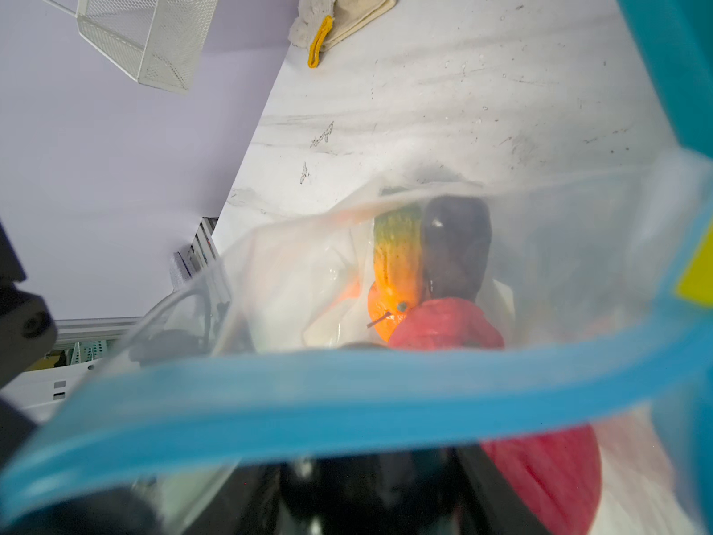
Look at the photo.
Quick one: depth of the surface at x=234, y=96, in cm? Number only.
51.8
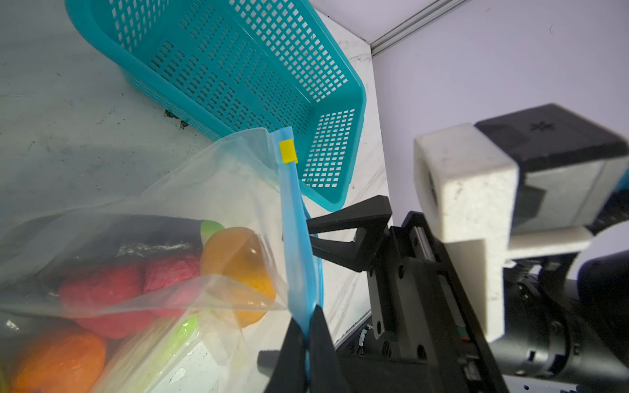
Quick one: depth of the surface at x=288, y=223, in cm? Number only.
10.0
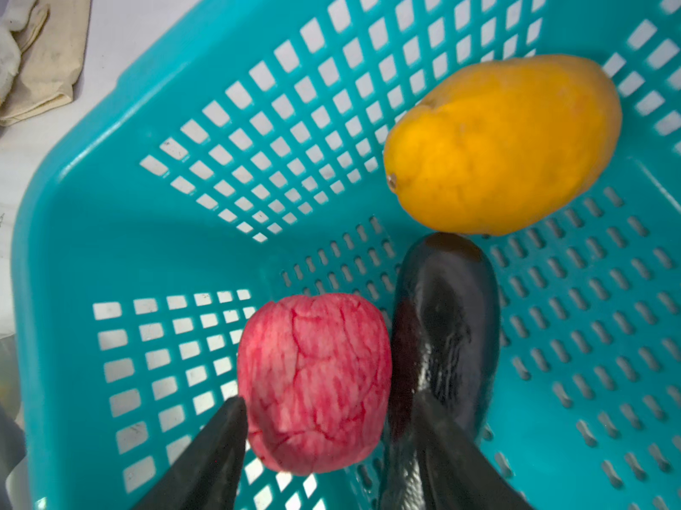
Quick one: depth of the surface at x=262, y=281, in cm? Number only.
17.1
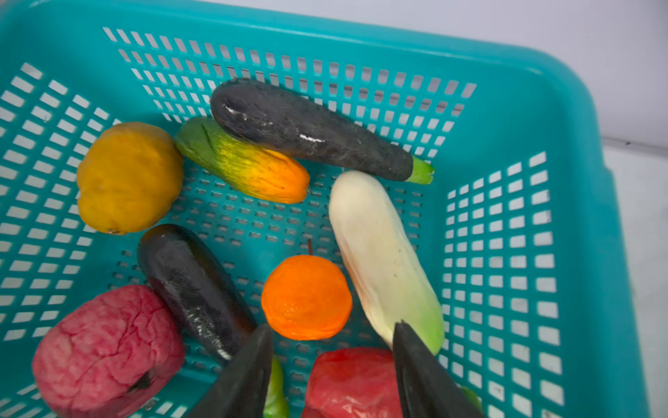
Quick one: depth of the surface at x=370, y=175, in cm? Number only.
18.5
